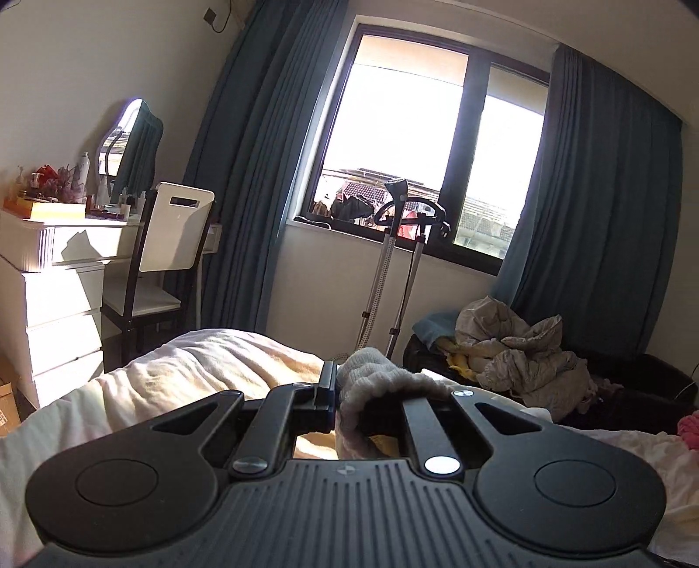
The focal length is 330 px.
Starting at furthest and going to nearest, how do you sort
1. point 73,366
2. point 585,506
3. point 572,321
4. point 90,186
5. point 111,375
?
1. point 572,321
2. point 90,186
3. point 73,366
4. point 111,375
5. point 585,506

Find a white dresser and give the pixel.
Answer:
(53, 280)

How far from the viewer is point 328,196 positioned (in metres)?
1.930

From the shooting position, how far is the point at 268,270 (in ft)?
5.668

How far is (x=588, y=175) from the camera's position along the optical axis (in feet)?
4.393

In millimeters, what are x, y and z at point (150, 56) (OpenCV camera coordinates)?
(-920, -1115, 1033)

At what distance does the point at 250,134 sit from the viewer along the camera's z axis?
161.8cm

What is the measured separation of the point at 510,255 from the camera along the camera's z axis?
1.491 m

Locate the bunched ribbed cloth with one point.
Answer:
[385,380]

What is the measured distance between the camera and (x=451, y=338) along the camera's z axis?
4.497 feet

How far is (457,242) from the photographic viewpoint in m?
1.775

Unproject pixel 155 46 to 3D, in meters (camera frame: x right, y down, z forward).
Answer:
(-0.906, -1.169, 1.022)

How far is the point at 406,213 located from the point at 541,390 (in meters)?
0.931

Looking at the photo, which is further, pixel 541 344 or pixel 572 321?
pixel 572 321

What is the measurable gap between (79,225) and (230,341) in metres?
0.732

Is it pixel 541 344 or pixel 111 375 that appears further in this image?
pixel 541 344

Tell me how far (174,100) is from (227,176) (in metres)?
0.556

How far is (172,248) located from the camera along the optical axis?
3.720ft

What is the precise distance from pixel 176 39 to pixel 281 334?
1.748m

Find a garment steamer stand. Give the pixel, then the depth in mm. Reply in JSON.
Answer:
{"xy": [382, 272], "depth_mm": 1395}
